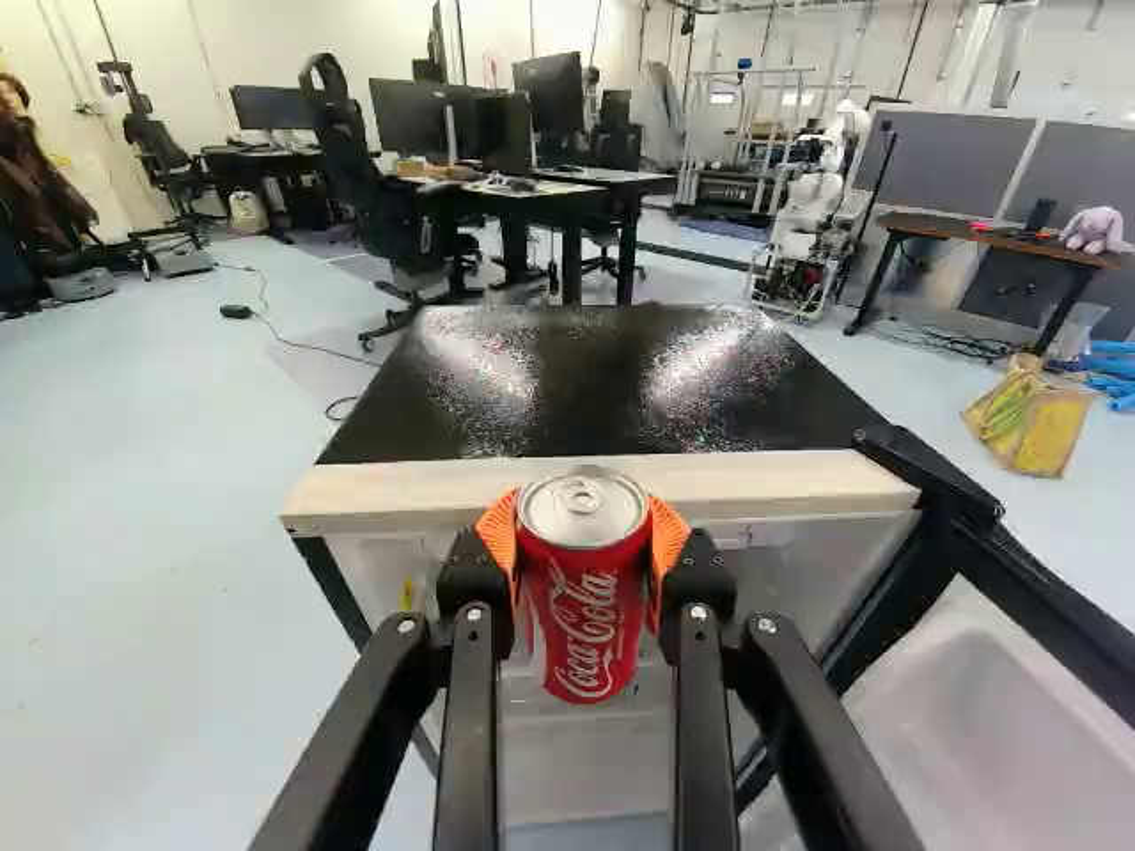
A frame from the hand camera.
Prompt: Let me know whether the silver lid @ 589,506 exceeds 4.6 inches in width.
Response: No

